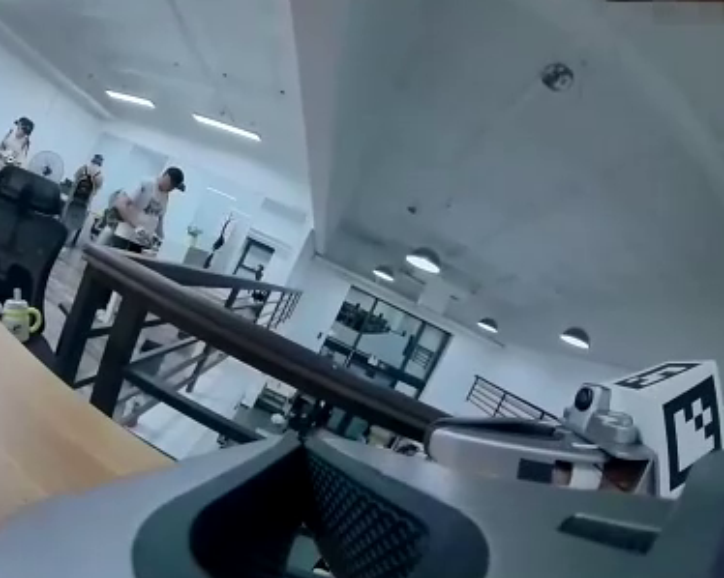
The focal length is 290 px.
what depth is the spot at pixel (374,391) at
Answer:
Maybe 23.4 in.
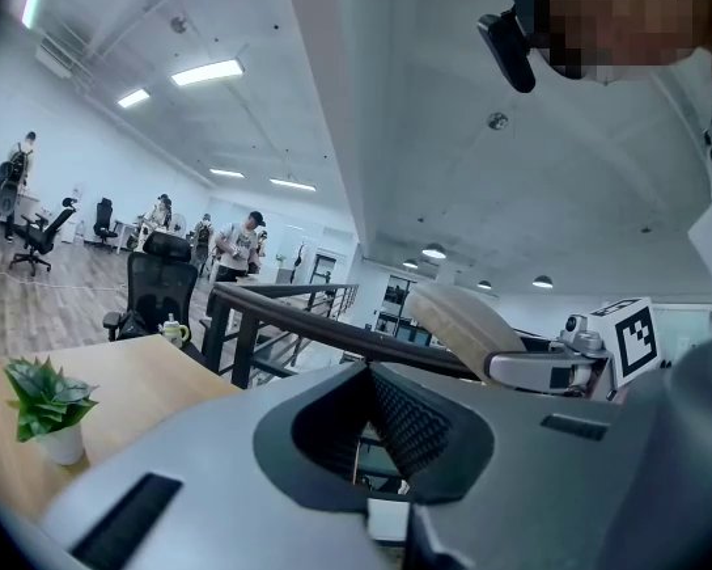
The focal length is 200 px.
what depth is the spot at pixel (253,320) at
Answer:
Maybe 26.8 in.
